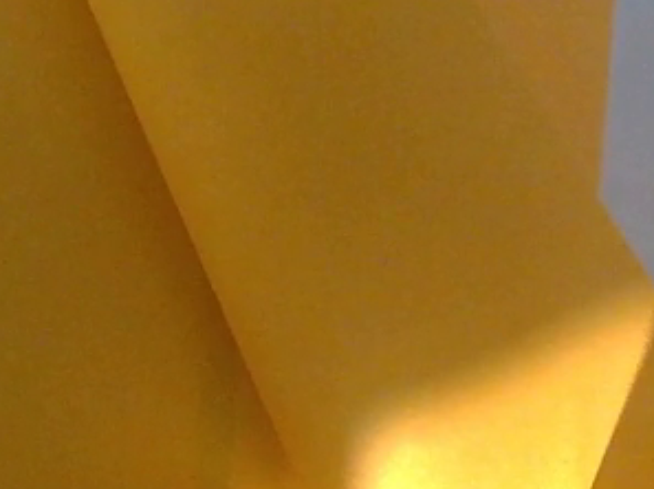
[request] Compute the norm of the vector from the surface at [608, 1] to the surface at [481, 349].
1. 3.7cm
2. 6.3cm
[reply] 2.
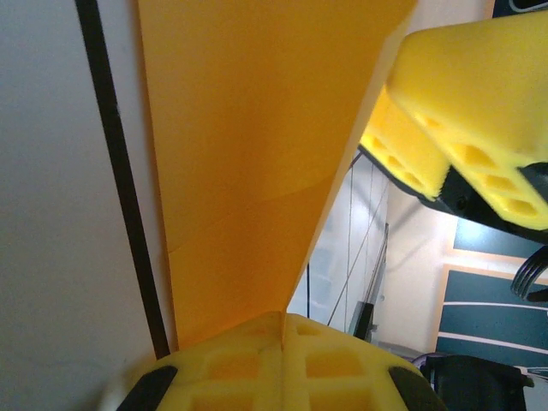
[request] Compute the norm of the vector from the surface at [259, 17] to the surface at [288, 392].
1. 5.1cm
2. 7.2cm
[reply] 2.
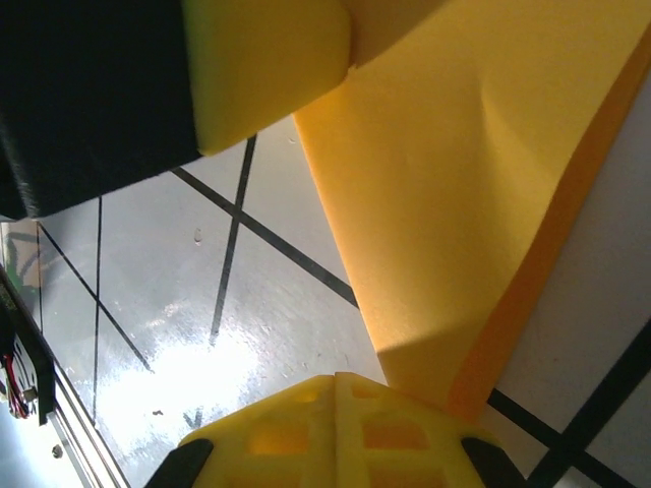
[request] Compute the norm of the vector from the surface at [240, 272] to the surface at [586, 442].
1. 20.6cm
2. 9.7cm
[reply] 2.
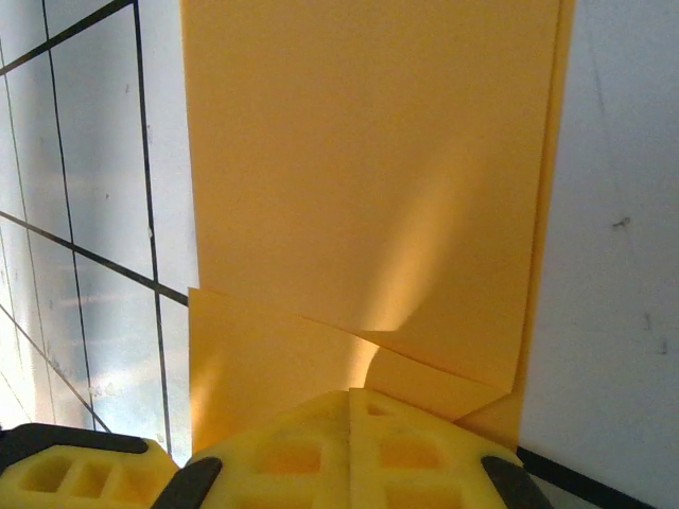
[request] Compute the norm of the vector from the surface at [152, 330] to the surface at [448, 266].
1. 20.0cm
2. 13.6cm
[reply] 2.
